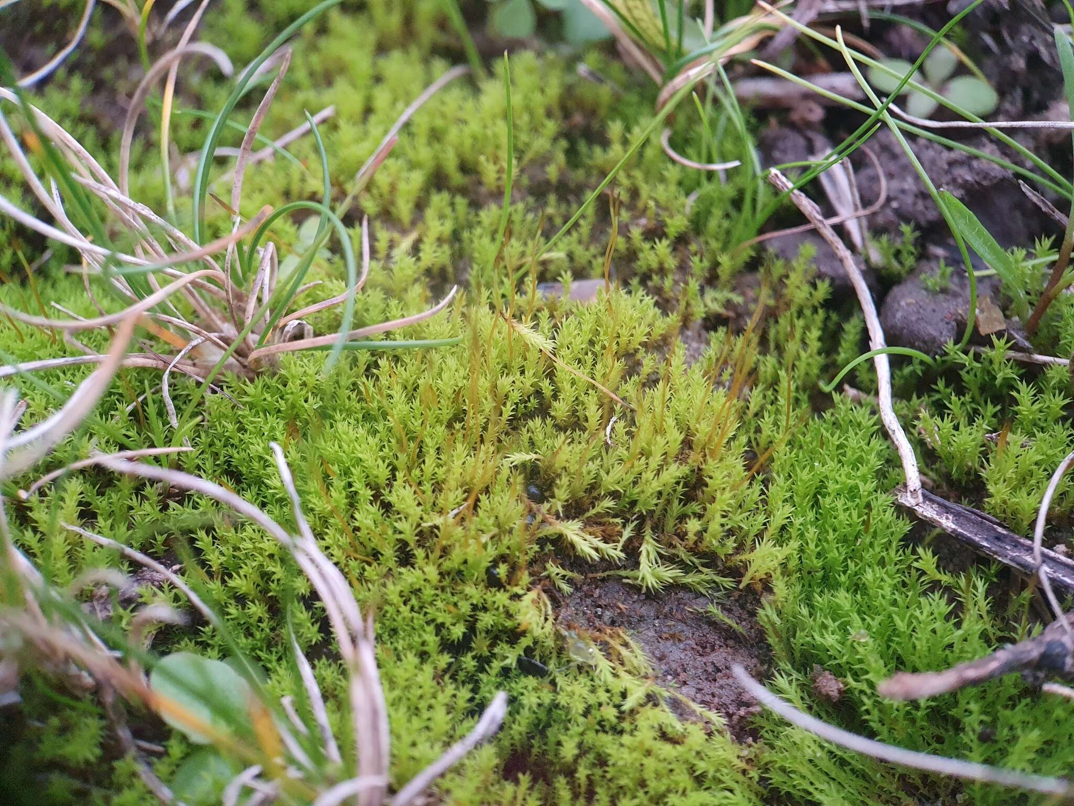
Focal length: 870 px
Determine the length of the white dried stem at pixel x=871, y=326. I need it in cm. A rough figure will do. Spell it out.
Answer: Four centimetres.
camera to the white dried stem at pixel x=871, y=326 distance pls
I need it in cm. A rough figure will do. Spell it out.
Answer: Ten centimetres.
